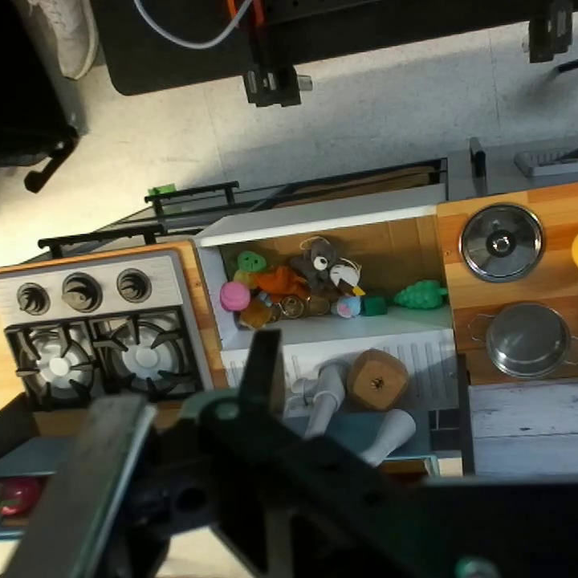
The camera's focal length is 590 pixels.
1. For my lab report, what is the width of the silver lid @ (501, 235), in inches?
4.0 inches
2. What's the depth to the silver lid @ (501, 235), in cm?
73.0 centimetres
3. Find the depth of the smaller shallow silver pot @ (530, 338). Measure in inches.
30.6 inches
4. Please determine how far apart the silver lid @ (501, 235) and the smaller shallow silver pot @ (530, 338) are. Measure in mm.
148 millimetres
